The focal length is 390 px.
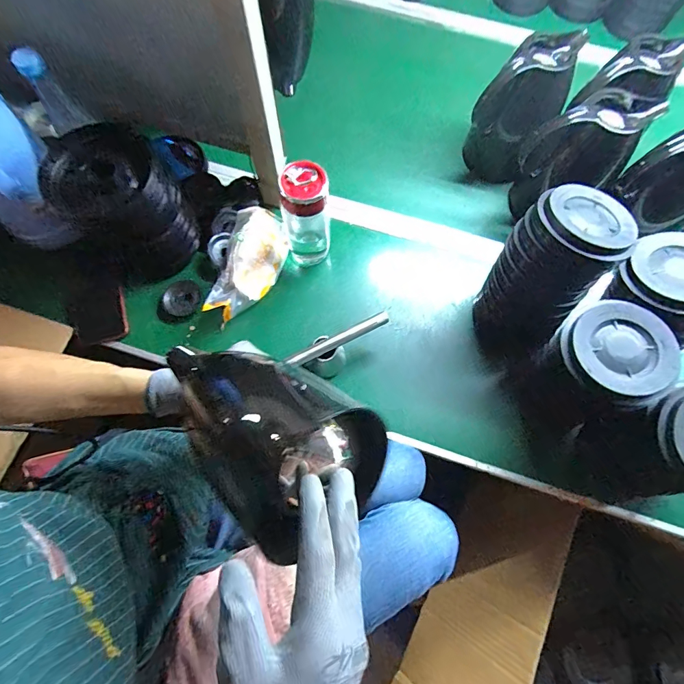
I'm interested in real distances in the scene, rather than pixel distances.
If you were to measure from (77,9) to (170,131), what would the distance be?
16.8cm

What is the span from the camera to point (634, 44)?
580mm

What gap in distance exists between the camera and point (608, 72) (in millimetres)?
572

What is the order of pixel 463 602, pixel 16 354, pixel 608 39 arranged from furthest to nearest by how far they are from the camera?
pixel 608 39 > pixel 463 602 > pixel 16 354

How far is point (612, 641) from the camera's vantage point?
671 millimetres

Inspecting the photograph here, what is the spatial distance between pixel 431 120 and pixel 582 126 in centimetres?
32.4

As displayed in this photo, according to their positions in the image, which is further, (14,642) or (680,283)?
(680,283)

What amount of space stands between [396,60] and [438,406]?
2.292 feet

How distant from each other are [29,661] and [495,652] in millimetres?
591

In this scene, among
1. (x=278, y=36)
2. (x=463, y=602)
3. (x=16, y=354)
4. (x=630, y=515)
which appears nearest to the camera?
(x=16, y=354)

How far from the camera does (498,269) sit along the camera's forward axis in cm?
56.9

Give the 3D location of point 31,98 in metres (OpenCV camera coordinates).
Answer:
(-0.546, -0.428, 0.683)

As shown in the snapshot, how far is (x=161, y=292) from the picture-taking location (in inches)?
24.50

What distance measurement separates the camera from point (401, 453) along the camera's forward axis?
1.754 feet

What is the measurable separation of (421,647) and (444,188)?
0.81 metres

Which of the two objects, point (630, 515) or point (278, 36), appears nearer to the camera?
point (630, 515)

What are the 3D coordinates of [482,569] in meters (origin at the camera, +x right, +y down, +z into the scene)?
(0.232, 0.376, 0.641)

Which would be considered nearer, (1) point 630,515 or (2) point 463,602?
(1) point 630,515

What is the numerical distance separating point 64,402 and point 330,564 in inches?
12.25

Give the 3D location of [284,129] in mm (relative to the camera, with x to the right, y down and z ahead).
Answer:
(-121, -446, 815)

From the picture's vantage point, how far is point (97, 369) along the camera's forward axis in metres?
0.39

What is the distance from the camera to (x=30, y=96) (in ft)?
2.23

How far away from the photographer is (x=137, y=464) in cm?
49.2
